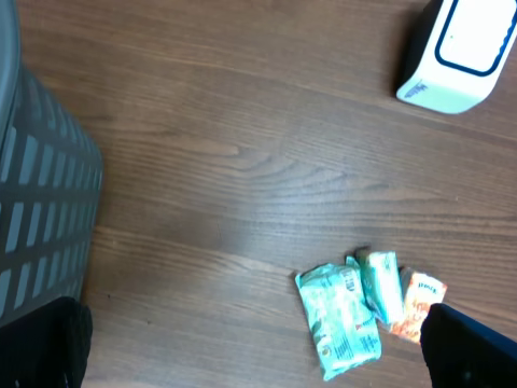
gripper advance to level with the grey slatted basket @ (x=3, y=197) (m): 0.075
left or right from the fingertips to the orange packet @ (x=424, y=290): right
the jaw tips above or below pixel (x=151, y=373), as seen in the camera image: above
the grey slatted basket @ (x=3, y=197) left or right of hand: left
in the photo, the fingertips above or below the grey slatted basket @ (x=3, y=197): below
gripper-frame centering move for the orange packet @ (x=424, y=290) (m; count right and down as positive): [0.195, 0.199]
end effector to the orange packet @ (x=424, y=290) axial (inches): 9.3
